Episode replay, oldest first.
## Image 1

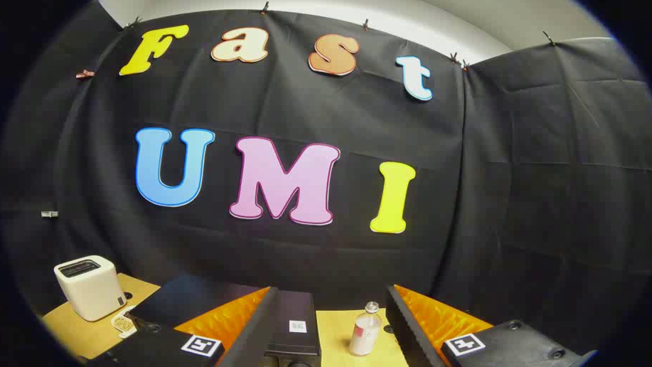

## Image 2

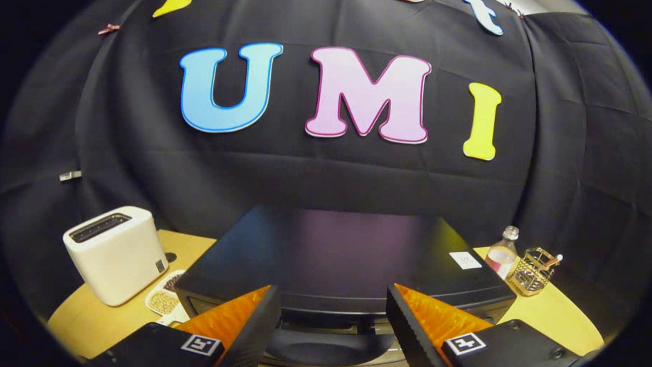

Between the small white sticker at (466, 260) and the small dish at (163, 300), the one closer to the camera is the small white sticker.
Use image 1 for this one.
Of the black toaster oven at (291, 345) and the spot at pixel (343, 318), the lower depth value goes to the black toaster oven at (291, 345).
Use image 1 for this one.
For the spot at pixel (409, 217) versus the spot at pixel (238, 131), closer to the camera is the spot at pixel (238, 131).
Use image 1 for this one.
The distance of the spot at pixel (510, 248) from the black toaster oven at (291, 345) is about 87 cm.
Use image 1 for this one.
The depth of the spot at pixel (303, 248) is 79 cm.
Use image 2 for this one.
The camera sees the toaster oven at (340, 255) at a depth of 24 cm.
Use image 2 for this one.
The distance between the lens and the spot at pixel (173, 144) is 62 cm.
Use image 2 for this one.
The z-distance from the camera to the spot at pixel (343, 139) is 65 cm.
